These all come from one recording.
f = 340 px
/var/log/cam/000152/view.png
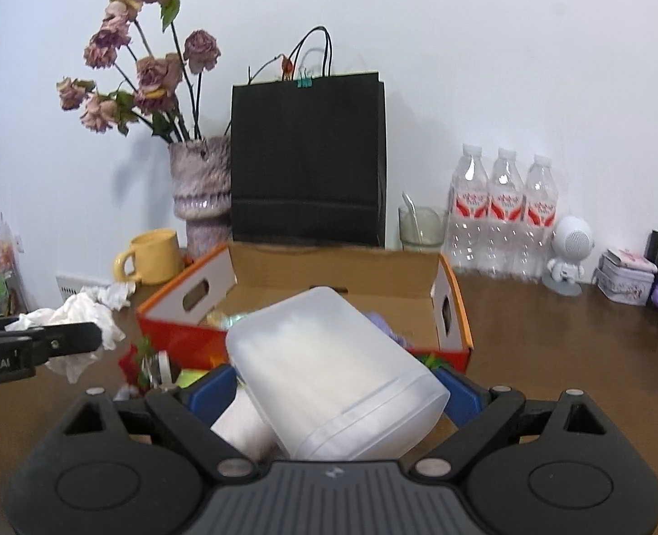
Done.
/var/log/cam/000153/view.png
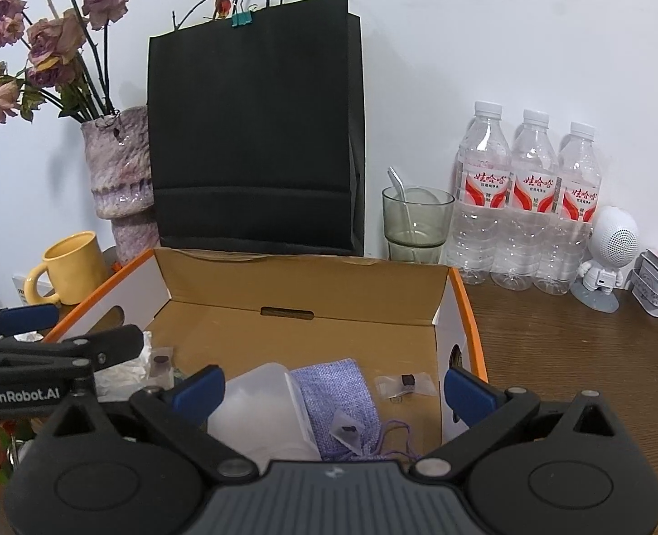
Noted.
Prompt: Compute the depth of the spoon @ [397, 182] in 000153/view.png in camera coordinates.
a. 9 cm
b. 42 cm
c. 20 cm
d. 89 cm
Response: b

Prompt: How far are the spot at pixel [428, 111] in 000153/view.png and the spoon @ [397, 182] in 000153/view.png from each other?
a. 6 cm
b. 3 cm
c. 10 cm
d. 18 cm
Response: c

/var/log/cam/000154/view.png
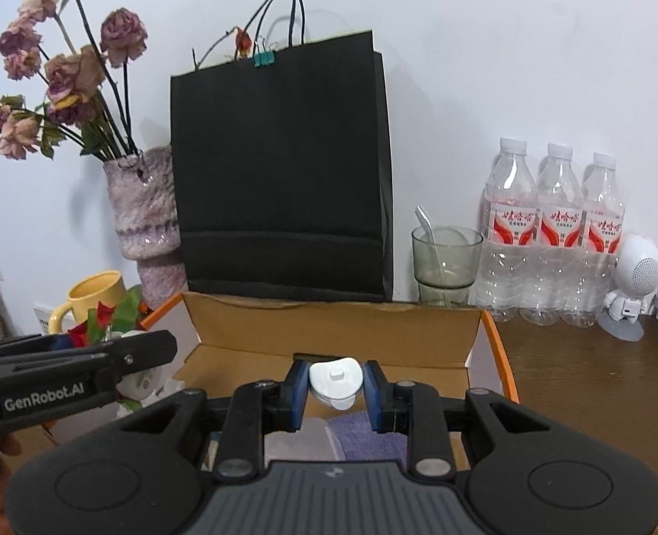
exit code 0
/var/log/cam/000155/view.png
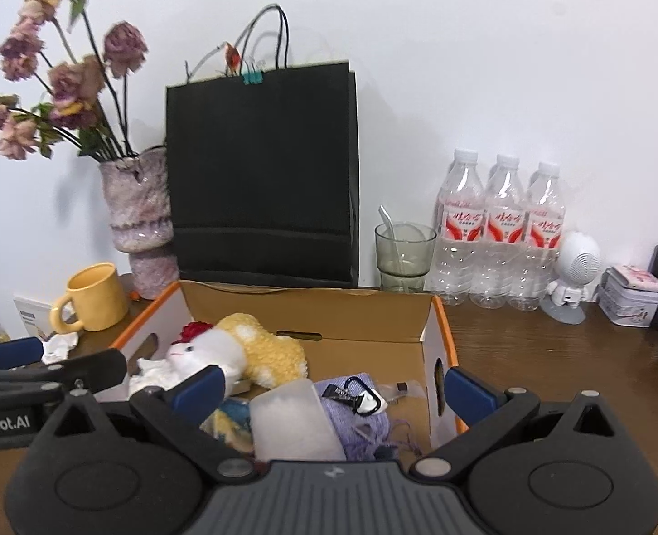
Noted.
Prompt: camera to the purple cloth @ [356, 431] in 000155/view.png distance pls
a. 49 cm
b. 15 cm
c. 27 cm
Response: c

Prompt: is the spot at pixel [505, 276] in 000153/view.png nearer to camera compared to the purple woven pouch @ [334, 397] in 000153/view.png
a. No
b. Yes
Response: a

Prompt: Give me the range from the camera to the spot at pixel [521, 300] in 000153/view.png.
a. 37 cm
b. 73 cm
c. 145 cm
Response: a

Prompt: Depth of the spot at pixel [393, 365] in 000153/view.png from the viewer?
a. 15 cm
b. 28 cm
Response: b

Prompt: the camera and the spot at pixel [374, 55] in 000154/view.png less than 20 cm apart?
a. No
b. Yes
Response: a

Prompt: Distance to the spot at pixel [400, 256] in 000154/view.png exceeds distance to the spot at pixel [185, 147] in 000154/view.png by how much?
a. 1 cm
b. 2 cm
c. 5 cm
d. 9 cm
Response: d

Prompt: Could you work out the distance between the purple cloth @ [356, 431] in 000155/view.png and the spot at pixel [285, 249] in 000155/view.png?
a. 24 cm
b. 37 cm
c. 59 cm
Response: a

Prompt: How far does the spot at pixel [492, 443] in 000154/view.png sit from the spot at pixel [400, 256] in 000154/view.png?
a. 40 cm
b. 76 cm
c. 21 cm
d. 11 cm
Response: a

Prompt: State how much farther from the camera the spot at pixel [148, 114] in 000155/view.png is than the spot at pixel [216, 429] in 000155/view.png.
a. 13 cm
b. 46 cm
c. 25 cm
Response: c

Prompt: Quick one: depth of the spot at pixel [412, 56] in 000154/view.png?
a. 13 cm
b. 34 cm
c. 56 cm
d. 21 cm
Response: b

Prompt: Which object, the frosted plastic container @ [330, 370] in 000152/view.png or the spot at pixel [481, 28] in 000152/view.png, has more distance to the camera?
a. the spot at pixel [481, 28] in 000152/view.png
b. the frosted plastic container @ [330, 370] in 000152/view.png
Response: a

